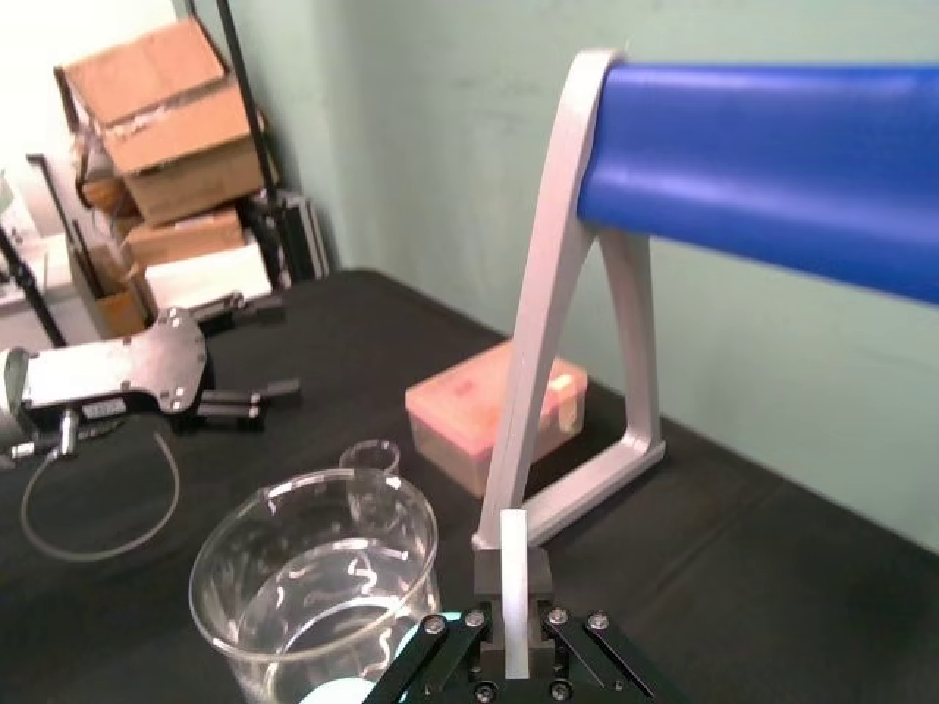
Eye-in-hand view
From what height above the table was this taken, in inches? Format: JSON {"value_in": 11.5}
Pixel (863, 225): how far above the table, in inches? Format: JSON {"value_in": 8.8}
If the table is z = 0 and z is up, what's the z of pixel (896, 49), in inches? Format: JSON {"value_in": 9.5}
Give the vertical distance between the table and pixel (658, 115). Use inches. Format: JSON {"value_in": 9.9}
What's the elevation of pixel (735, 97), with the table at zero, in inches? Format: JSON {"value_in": 10.2}
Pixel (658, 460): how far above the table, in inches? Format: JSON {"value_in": 0.0}
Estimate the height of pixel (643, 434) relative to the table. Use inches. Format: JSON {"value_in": 0.9}
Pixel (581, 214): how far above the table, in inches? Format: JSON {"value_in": 8.2}
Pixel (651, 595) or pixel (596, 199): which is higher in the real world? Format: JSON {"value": "pixel (596, 199)"}
